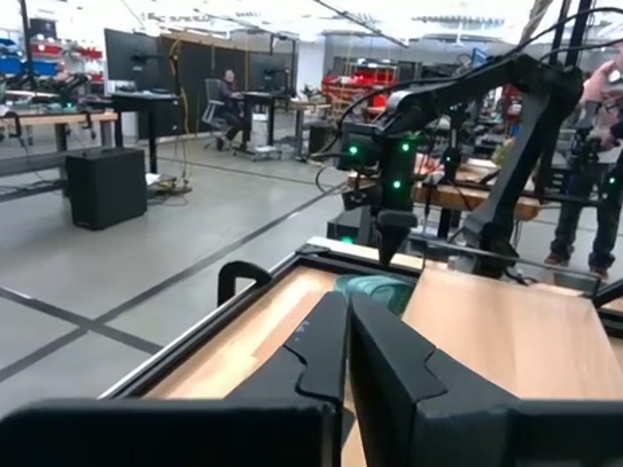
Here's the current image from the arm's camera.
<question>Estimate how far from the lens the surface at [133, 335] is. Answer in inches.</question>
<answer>approximately 86 inches</answer>
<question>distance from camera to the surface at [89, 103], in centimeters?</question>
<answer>approximately 403 centimeters</answer>
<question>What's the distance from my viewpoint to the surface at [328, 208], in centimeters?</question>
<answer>approximately 455 centimeters</answer>
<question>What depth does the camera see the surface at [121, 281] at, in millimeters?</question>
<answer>approximately 2738 millimeters</answer>
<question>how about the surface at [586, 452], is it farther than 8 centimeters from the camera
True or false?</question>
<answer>false</answer>
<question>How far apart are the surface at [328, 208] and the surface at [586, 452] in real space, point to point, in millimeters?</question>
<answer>approximately 4531 millimeters</answer>
